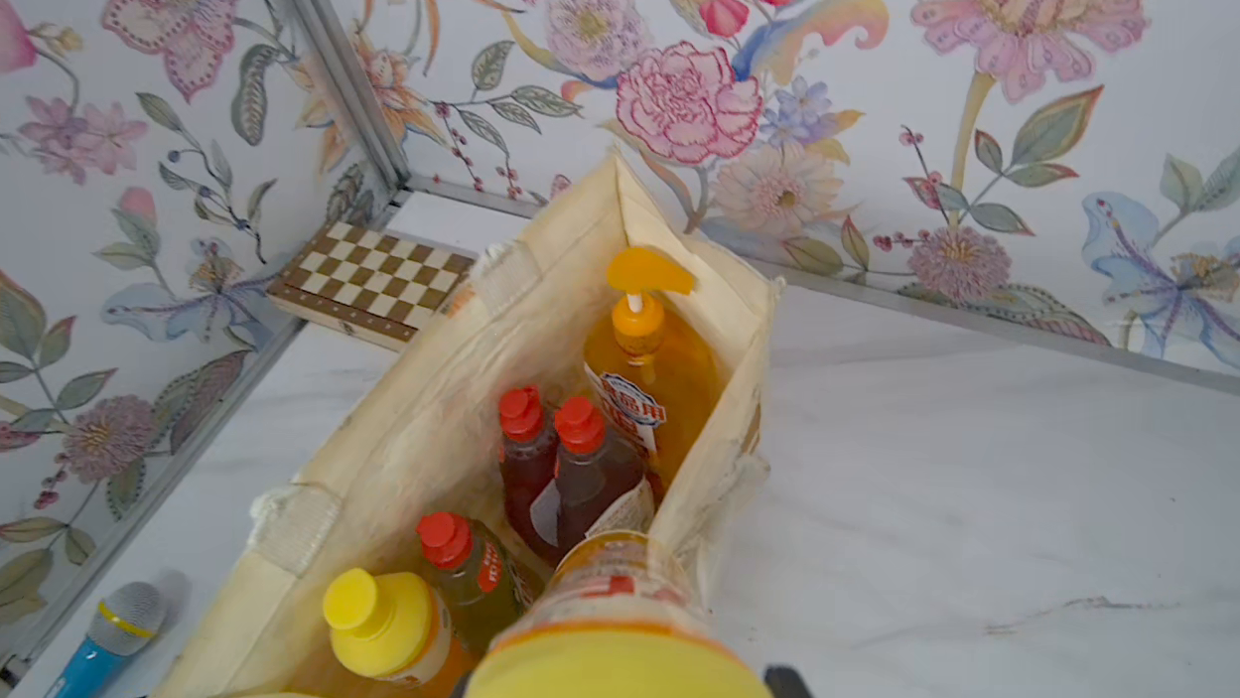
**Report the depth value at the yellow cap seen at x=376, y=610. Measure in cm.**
Approximately 33.9cm.

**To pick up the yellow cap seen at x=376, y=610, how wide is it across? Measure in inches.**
Approximately 2.2in.

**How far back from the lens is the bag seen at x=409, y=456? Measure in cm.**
Approximately 38.5cm.

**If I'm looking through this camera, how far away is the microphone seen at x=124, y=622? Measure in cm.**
Approximately 56.5cm.

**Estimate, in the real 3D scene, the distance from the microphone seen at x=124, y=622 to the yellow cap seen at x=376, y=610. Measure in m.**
Approximately 0.386m.

